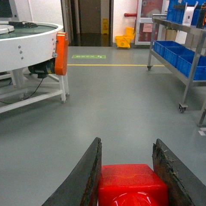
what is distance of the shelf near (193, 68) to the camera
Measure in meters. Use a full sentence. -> From the lens, the shelf near (193, 68) is about 1.73 metres away.
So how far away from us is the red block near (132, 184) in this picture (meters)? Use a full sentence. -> Along the camera's viewing axis, the red block near (132, 184) is 0.08 metres out.
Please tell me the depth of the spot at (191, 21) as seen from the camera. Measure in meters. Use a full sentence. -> From where the picture was taken, the spot at (191, 21) is about 2.04 metres away.
